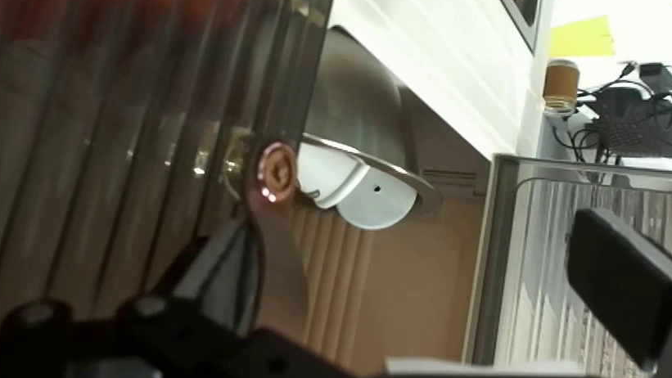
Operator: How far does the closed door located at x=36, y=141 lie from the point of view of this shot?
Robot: about 5.0 in
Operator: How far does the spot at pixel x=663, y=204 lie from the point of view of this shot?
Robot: about 13.1 in
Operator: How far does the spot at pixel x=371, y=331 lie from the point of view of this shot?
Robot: about 15.9 in
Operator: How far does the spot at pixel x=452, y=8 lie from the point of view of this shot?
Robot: about 10.5 in
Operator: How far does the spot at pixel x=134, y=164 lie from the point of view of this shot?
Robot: about 5.8 in
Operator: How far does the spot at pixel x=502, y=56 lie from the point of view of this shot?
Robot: about 12.7 in
